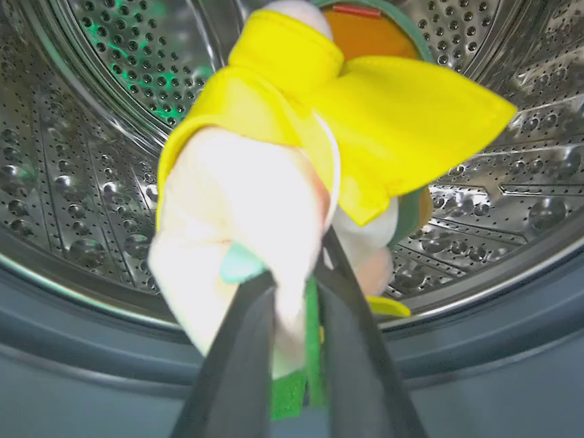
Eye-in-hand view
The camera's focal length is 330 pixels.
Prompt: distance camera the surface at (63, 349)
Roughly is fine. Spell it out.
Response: One hundred forty-five millimetres.

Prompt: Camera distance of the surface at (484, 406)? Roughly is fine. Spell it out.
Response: One hundred twenty-one millimetres.

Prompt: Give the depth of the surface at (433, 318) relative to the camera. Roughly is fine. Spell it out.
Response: One hundred fifty-eight millimetres.

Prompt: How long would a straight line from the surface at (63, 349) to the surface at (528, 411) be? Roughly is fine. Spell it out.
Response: One hundred eighty-five millimetres.

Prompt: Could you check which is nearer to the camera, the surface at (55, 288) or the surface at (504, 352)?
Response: The surface at (504, 352).

